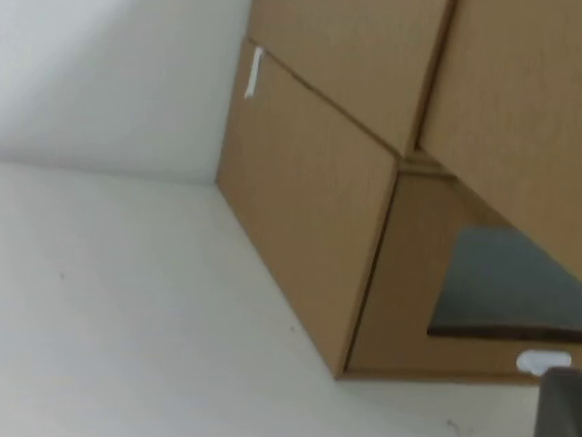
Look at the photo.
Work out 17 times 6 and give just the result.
102

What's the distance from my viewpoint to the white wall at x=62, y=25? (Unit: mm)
Approximately 663 mm

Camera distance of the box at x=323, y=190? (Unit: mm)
Approximately 528 mm

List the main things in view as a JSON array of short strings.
["brown box-like structure", "white surfaces", "grey panel in an opening", "white patch", "white strip", "dark object at the edge"]

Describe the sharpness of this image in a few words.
Slightly soft and blurry

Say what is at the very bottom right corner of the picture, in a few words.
Part of a dark grey object, possibly a gripper finger

